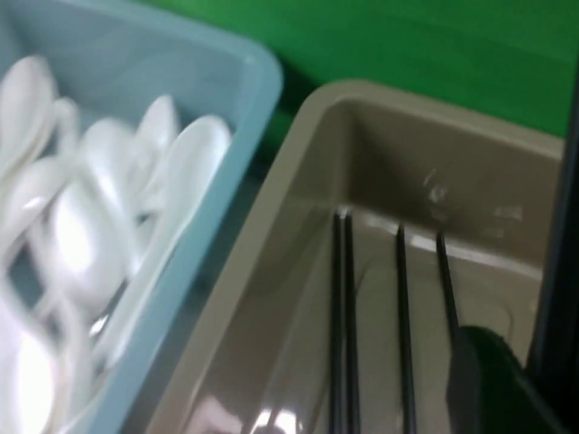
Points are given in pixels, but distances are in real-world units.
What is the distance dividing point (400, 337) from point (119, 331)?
158 mm

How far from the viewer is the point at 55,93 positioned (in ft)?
1.250

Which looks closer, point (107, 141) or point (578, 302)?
point (578, 302)

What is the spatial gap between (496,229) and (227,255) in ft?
0.540

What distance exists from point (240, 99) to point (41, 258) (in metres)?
0.141

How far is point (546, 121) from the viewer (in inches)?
10.44

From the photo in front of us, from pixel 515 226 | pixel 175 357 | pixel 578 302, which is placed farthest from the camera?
pixel 515 226

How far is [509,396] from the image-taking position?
3.31 inches

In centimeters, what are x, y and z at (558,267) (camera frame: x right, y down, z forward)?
(4.1, 0.8, 8.2)

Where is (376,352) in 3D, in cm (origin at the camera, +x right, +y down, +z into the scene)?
(5.1, 8.0, 32.0)

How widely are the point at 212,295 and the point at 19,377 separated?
110mm

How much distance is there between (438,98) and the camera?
282 millimetres

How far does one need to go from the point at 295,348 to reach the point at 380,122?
0.457ft

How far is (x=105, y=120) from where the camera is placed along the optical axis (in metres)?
0.361

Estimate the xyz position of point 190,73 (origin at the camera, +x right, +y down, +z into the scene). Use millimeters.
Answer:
(-58, -84, 325)

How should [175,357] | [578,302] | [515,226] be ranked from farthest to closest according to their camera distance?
[515,226] > [175,357] > [578,302]

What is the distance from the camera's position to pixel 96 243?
12.26 inches

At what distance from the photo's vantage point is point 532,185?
0.283 m

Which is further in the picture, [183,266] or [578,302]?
[183,266]

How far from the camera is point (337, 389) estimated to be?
30.8cm

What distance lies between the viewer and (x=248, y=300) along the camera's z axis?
26.3cm
